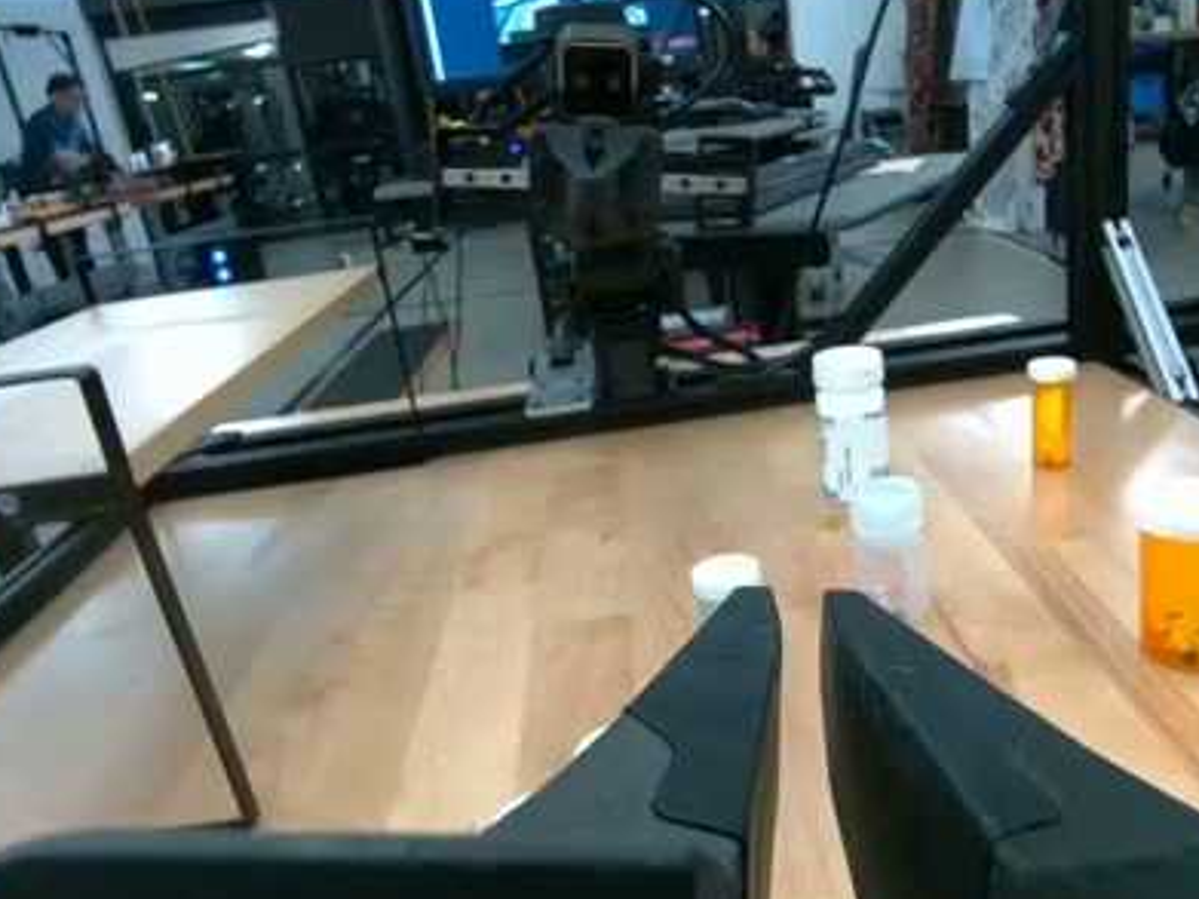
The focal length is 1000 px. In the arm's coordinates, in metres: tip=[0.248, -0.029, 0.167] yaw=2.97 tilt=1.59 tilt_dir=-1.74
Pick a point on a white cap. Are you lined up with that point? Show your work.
White cap: at (1194, 507)
Going straight down, the gripper lands: below the picture
Error right in the picture ~ 0.163 m
Error up in the picture ~ 0.254 m
Picture right, in the arm's axes = (cos(yaw), sin(yaw)) = (cos(2.97), sin(2.97)) = (-0.985, 0.171)
Picture up, in the arm's axes = (-sin(yaw), cos(yaw)) = (-0.171, -0.985)
Move = error right * picture right + error up * picture up = 0.163 * (-0.985, 0.171) + 0.254 * (-0.171, -0.985) = (-0.204, -0.222) m
New position = tip + move = (0.248, -0.029) + (-0.204, -0.222) = (0.044, -0.251) m
Length of the move = sqrt((-0.204)**2 + (-0.222)**2) = 0.301 m
Lined up (within 0.02 m)? 0.301 >= 0.02, so no
